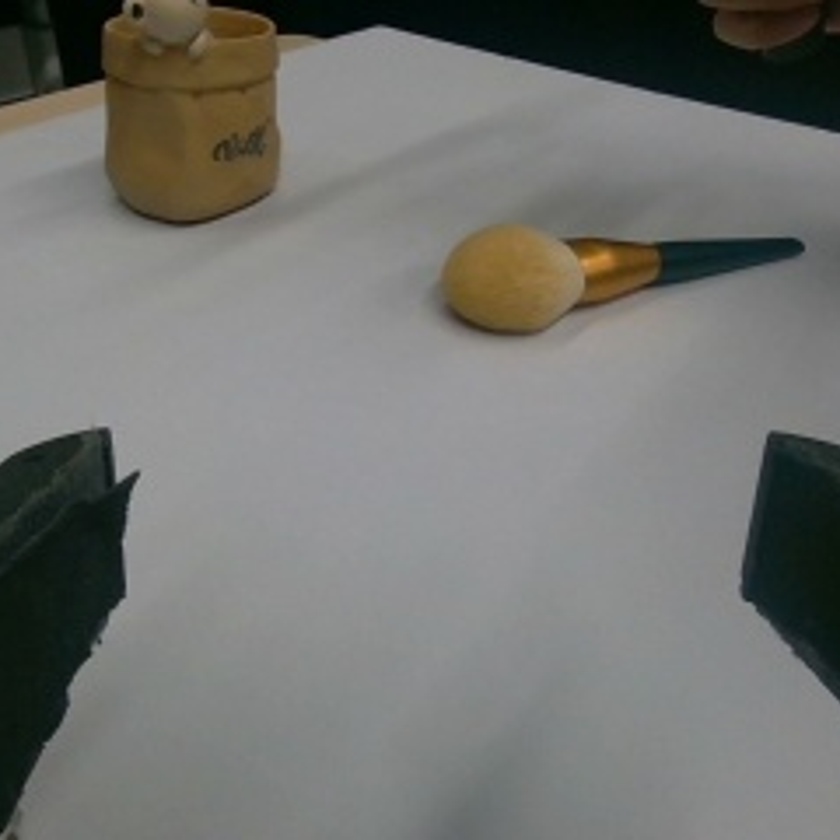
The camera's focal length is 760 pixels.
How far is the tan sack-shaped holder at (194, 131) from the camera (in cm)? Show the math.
Physical span ≈ 7.3 cm
Opposite edges: (108, 117), (273, 111)
Span in pixels = √((273 - 108)² + (117 - 111)²) = 165 px
Distance = focal length × physical span / span in pixels = 760 × 7.3 / 165 = 33.6 cm
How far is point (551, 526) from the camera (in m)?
0.226
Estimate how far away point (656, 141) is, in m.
0.480
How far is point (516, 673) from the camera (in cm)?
18.7
